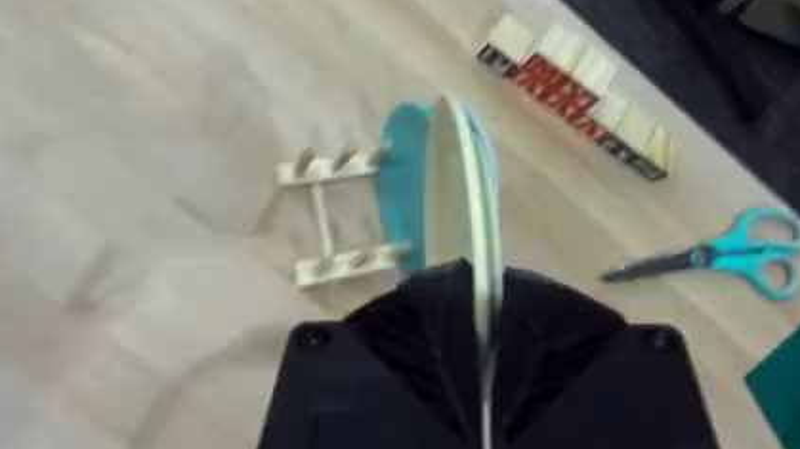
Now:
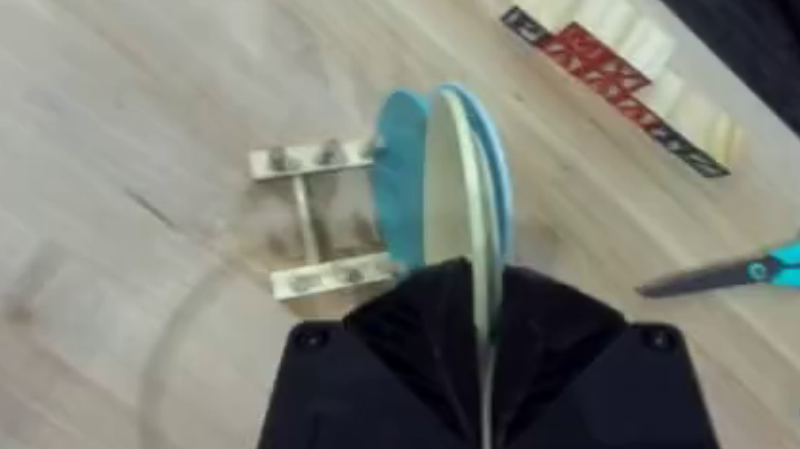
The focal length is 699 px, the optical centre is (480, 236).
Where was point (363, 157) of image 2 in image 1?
[370, 166]
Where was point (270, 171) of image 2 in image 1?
[293, 179]
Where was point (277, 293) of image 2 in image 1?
[300, 280]
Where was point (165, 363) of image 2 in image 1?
[208, 342]
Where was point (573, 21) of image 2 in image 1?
[535, 53]
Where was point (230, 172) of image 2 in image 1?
[261, 183]
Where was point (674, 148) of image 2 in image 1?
[622, 156]
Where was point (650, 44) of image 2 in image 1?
[597, 69]
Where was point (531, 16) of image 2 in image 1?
[501, 51]
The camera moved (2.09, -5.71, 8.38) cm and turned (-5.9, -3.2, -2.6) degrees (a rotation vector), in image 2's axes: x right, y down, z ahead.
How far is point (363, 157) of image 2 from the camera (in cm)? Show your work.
Match in image 1: (370, 166)
Lens distortion: small
Without the rotation = (370, 166) rotated by (5.9, 3.2, 2.6) degrees = (413, 89)
Parallax in y = 89 - 157 = -68 px
Pixels from centre = 89 - 236 = -147 px
Depth = (focal length * move down - pixels from centre * move ahead) / parallax = (699 * (-5.71) - (-147) * 8.38) / (-68) = (-3991.29 - (-1231.86)) / (-68) = -2759.43 / (-68) = 40.6 cm
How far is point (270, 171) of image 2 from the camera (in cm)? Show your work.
Match in image 1: (293, 179)
Lens distortion: small
Without the rotation = (293, 179) rotated by (5.9, 3.2, 2.6) degrees = (336, 99)
Parallax in y = 99 - 171 = -72 px
Pixels from centre = 99 - 236 = -137 px
Depth = (focal length * move down - pixels from centre * move ahead) / parallax = (699 * (-5.71) - (-137) * 8.38) / (-72) = (-3991.29 - (-1148.06)) / (-72) = -2843.23 / (-72) = 39.5 cm
